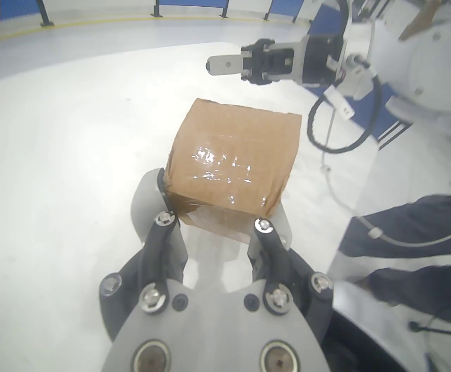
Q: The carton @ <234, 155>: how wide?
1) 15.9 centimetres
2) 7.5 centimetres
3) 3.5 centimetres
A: 2)
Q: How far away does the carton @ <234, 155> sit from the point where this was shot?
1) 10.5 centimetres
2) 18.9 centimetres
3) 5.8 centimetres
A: 1)
